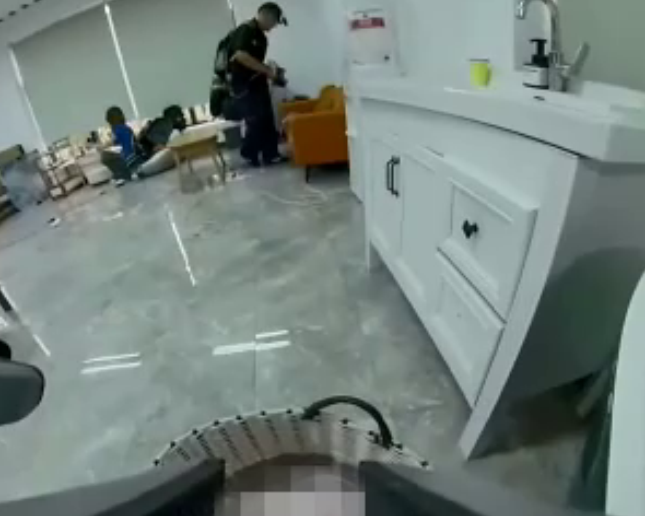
**Question:** Estimate the true distance between the surface at x=394, y=329 and the surface at x=434, y=265.
a. 0.71 m
b. 1.18 m
c. 0.43 m
d. 1.97 m
**Answer:** c

**Question:** The surface at x=178, y=7 vs the surface at x=394, y=329, which is nearer the lens?
a. the surface at x=178, y=7
b. the surface at x=394, y=329
**Answer:** b

**Question:** What's the distance to the surface at x=12, y=287 from the camera position?
a. 0.44 m
b. 0.21 m
c. 0.92 m
d. 1.90 m
**Answer:** d

**Question:** Given the surface at x=145, y=287 and the surface at x=434, y=265, return the one closer to the camera.
a. the surface at x=434, y=265
b. the surface at x=145, y=287
**Answer:** a

**Question:** Depth to the surface at x=92, y=53, please.
a. 3.74 m
b. 6.31 m
c. 2.21 m
**Answer:** a

**Question:** What is the distance between the camera and the surface at x=263, y=186?
a. 1.41 m
b. 2.88 m
**Answer:** b

**Question:** dist the surface at x=12, y=287 to the surface at x=92, y=53?
a. 6.09 m
b. 3.78 m
**Answer:** b

